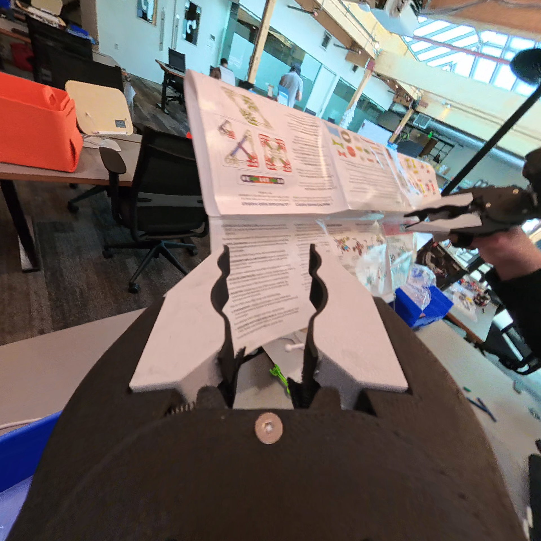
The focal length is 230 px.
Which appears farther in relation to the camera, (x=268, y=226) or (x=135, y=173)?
(x=135, y=173)

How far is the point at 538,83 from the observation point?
1123 millimetres

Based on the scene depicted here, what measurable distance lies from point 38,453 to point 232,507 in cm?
32.2

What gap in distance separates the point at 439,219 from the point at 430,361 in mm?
409

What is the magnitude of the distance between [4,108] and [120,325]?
1172mm

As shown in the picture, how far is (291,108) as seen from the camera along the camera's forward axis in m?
0.303

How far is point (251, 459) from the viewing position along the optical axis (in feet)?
0.146

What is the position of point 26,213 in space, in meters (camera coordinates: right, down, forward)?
(-1.805, -0.421, 1.682)

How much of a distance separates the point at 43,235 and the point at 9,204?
35.3 cm

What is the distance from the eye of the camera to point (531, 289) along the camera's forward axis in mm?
353

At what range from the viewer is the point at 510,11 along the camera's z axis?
2.765 metres

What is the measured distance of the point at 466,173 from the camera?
135.7 cm

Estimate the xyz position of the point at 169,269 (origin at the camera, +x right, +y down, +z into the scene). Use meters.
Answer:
(-0.807, -0.006, 1.807)

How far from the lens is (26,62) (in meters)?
3.313

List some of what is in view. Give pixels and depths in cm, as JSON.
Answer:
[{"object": "instruction sheet", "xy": [263, 152], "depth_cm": 25.4}, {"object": "table", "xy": [44, 366], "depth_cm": 30.9}]

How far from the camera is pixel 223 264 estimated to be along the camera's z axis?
0.385 feet

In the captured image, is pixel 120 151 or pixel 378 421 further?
pixel 120 151

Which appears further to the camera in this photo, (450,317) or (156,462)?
(450,317)
